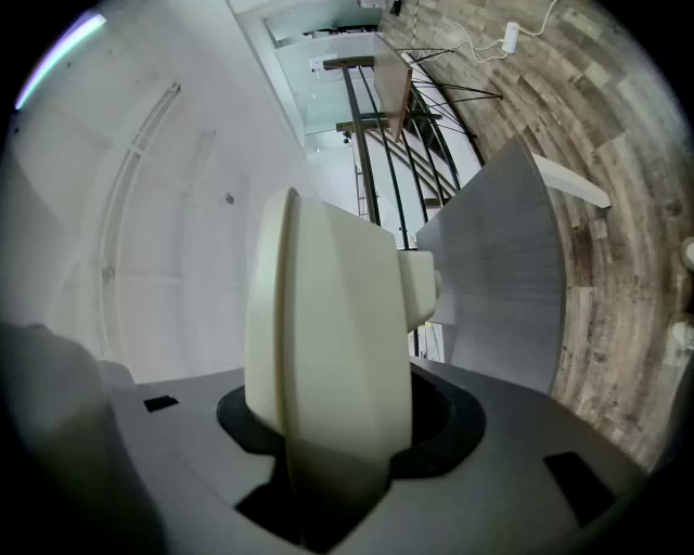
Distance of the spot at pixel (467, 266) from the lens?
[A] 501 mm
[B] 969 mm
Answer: [A] 501 mm
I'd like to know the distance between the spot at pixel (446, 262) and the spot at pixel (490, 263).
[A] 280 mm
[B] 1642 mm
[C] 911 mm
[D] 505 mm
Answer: [A] 280 mm
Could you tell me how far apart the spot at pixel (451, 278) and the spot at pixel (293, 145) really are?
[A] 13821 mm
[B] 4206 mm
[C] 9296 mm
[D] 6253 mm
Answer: [B] 4206 mm
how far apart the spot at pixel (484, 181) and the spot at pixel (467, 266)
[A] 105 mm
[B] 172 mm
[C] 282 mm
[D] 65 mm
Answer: [C] 282 mm
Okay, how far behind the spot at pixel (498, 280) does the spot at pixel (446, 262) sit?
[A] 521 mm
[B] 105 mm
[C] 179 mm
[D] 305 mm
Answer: [D] 305 mm
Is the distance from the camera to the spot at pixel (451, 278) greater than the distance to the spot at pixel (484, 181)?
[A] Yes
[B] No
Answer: [A] Yes
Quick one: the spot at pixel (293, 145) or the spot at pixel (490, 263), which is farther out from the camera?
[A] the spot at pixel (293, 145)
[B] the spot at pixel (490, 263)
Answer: [A] the spot at pixel (293, 145)
